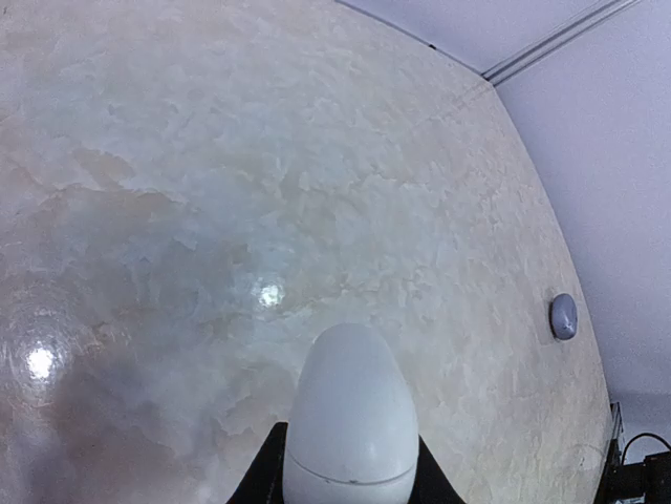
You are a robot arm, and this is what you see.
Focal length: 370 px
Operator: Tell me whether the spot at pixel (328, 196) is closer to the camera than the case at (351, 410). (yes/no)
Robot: No.
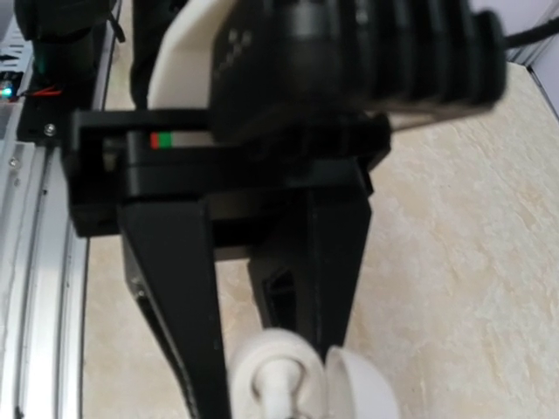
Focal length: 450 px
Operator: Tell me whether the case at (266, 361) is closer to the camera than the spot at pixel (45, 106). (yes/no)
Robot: Yes.
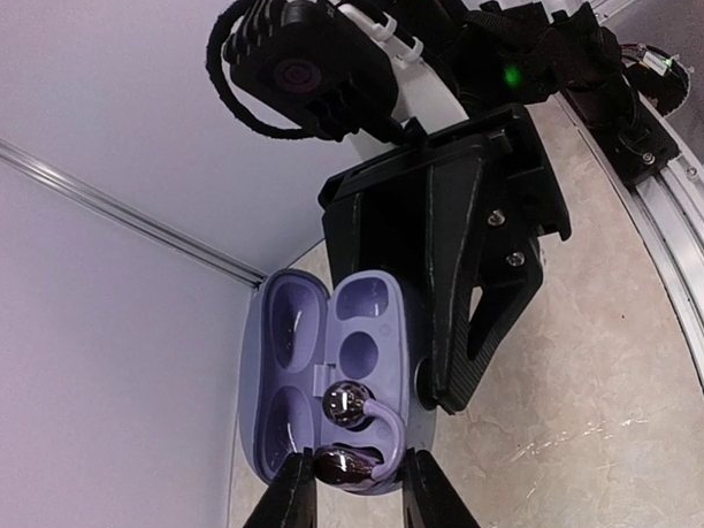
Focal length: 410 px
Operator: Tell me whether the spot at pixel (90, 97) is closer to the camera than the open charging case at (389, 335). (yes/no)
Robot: No.
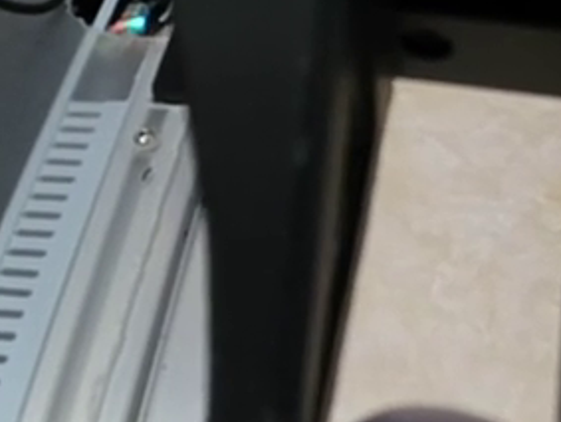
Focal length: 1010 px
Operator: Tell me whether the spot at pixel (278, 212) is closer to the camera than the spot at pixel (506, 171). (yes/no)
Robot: Yes.
